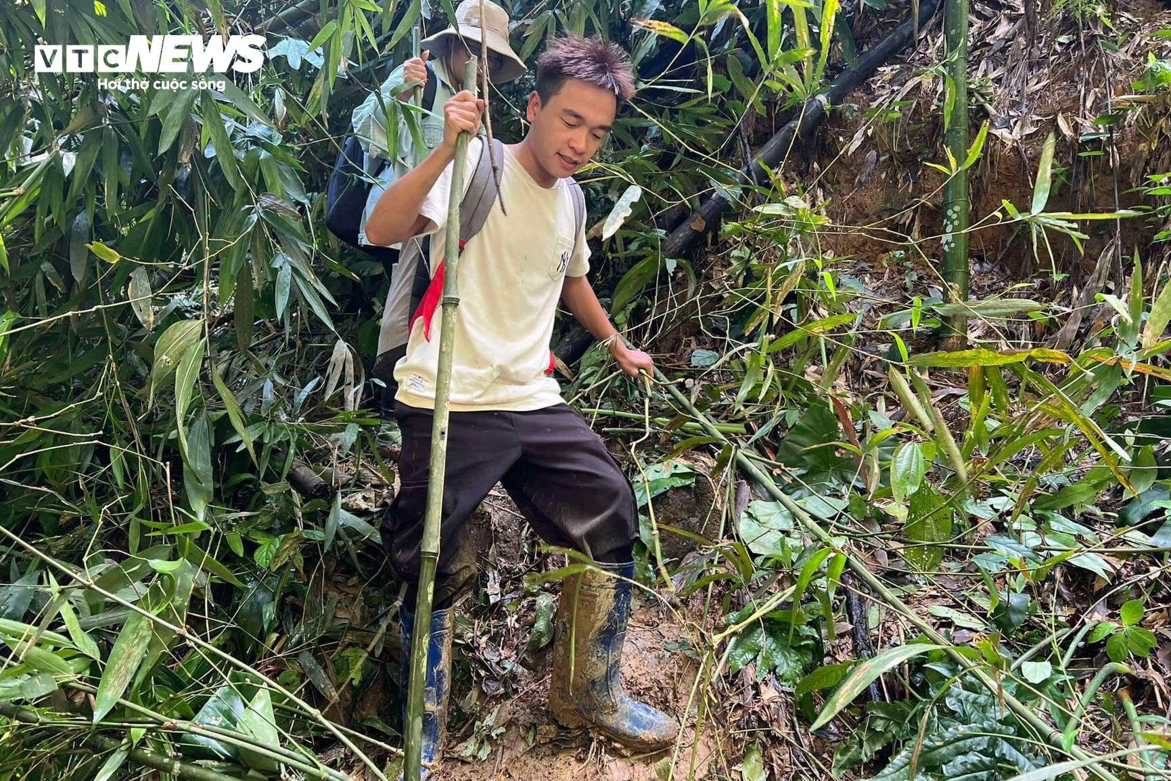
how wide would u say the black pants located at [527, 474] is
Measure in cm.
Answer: The physical width of the black pants located at [527, 474] comes out to 42.8 centimeters.
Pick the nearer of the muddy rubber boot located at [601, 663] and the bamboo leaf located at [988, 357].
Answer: Depth-wise, of the muddy rubber boot located at [601, 663] and the bamboo leaf located at [988, 357], the nearer is the bamboo leaf.
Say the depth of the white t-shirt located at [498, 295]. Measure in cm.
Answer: The camera is separated from the white t-shirt located at [498, 295] by 216.7 centimeters.
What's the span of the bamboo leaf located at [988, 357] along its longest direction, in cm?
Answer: The real-world length of the bamboo leaf located at [988, 357] comes to approximately 31.9 centimeters.
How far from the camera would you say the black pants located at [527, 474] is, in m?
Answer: The camera sees the black pants located at [527, 474] at a depth of 2.238 meters.
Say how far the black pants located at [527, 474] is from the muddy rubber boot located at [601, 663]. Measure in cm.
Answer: The distance separating the black pants located at [527, 474] and the muddy rubber boot located at [601, 663] is roughly 49.7 centimeters.
